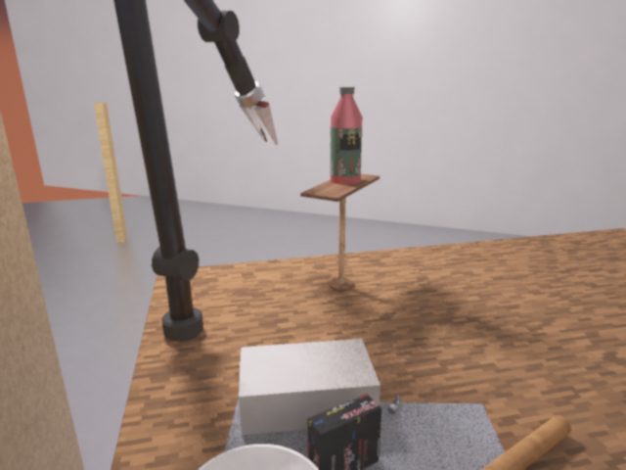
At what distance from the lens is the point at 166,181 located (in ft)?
2.341

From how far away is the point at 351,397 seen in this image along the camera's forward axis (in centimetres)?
59.9

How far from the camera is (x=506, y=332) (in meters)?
0.829

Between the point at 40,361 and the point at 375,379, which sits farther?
the point at 40,361

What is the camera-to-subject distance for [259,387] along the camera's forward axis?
0.594m

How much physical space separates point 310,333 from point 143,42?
540mm

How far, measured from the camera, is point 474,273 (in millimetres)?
1065

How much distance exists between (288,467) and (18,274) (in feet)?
2.428

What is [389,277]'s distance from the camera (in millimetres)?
1048

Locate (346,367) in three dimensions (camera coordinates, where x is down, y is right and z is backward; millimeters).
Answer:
(184, 47, -632)

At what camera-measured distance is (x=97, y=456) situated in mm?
1554

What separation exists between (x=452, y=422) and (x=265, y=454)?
0.261m

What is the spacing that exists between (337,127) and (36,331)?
79.6cm

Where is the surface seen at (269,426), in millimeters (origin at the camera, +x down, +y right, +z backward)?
(252, -57, -599)

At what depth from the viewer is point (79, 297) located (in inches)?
103.88

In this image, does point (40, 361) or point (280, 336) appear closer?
point (280, 336)
